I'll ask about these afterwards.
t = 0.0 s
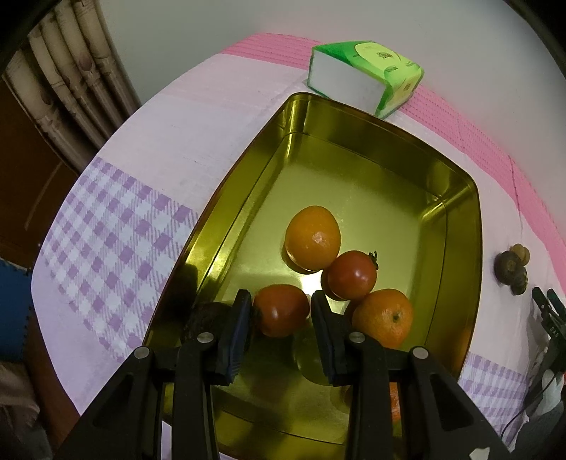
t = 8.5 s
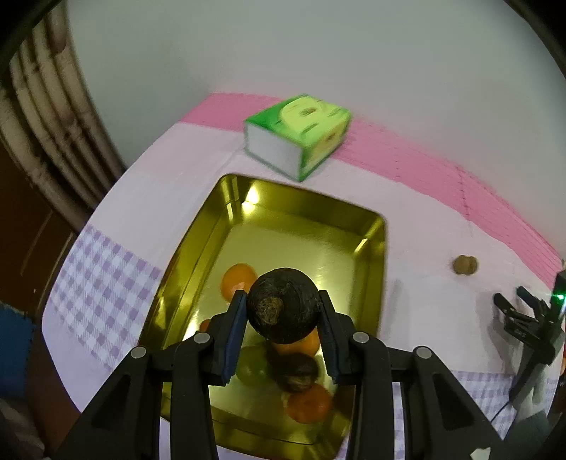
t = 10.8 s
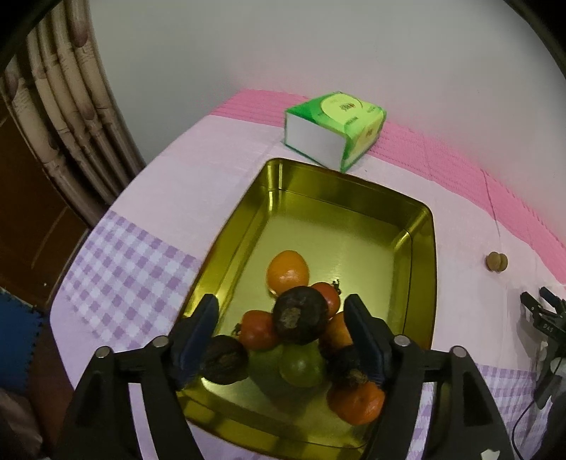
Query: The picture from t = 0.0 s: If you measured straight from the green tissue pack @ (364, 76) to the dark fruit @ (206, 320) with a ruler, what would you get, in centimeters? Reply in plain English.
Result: The distance of the green tissue pack @ (364, 76) from the dark fruit @ (206, 320) is about 24.9 cm.
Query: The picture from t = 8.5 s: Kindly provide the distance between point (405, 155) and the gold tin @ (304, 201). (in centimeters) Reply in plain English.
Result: From point (405, 155) to the gold tin @ (304, 201) it is 26.0 cm.
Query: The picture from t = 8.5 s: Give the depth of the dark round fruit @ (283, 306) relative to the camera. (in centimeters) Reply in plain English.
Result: The dark round fruit @ (283, 306) has a depth from the camera of 10.1 cm.
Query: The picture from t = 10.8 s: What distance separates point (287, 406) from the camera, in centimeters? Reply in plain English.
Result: As far as I can tell, point (287, 406) is 13.9 cm from the camera.
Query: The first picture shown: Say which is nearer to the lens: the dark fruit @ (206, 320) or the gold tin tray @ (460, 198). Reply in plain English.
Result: Of the dark fruit @ (206, 320) and the gold tin tray @ (460, 198), the camera is closer to the dark fruit.
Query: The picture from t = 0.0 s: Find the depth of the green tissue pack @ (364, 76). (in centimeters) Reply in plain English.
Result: The green tissue pack @ (364, 76) lies at roughly 15.8 cm from the camera.
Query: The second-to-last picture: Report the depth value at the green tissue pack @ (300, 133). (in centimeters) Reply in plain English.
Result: The green tissue pack @ (300, 133) has a depth from the camera of 23.6 cm.
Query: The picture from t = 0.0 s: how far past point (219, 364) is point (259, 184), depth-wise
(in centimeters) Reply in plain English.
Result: Relative to the camera, point (259, 184) is deeper than point (219, 364) by 10.1 cm.
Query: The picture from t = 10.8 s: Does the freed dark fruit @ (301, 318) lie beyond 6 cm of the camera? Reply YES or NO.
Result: YES
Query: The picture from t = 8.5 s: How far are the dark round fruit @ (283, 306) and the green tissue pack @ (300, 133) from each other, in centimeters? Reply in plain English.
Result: The vector from the dark round fruit @ (283, 306) to the green tissue pack @ (300, 133) has a length of 20.9 cm.
